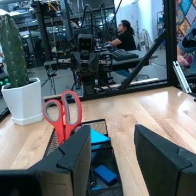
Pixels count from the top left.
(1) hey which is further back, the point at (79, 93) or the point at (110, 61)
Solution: It would be the point at (79, 93).
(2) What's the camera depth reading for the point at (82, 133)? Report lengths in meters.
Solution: About 0.090 metres.
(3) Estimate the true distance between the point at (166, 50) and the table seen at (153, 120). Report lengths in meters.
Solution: 0.399 metres or so.
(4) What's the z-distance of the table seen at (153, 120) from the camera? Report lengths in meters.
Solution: Approximately 0.517 metres.
